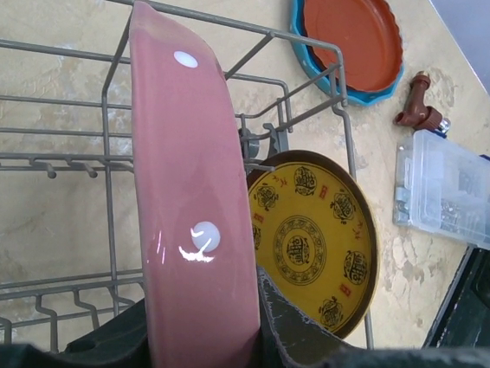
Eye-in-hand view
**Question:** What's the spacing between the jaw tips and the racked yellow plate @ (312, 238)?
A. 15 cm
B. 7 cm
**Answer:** A

